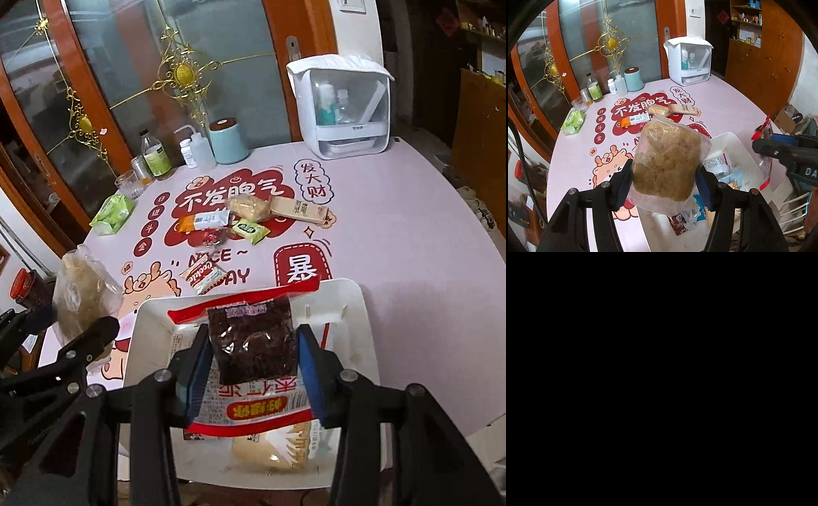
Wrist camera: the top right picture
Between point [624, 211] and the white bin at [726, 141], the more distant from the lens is the white bin at [726, 141].
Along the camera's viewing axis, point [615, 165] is 362 mm out.
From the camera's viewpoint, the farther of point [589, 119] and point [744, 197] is point [589, 119].
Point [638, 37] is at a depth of 549 mm.
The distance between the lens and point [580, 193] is 62 mm.
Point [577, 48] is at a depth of 439 mm.
